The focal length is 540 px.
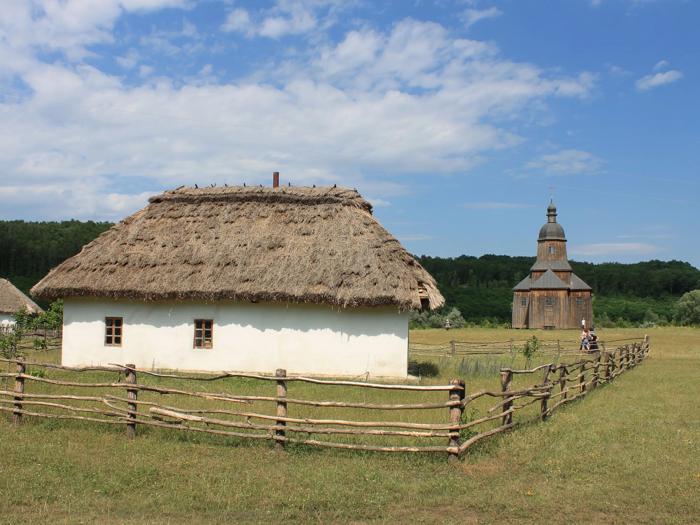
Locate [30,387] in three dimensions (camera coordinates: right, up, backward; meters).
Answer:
(-6.44, -2.52, -10.76)

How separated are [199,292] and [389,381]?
538 cm

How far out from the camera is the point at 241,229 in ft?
52.1

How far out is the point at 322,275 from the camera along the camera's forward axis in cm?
1391

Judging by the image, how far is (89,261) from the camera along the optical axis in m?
15.1

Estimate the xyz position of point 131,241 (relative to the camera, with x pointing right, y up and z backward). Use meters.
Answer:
(-6.41, 0.60, -15.68)

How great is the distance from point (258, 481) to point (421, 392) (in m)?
6.27

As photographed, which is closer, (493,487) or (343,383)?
(493,487)

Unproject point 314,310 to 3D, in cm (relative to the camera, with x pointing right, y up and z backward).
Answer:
(-94, -125, -1400)

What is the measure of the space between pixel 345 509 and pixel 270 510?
0.72 m

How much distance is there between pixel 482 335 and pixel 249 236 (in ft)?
83.1

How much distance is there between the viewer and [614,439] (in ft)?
25.6

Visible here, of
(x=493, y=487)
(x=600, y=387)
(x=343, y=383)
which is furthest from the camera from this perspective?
(x=600, y=387)

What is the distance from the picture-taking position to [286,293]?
44.7 feet

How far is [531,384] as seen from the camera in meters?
13.3

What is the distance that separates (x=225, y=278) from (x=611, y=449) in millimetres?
9948

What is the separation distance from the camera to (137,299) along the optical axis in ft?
47.7

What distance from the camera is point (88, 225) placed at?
74032mm

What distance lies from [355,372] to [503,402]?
6199mm

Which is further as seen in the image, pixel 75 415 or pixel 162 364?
pixel 162 364

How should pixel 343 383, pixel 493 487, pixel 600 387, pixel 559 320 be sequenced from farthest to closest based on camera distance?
pixel 559 320 → pixel 600 387 → pixel 343 383 → pixel 493 487

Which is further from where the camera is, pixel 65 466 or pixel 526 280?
pixel 526 280

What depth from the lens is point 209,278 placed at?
14.3m
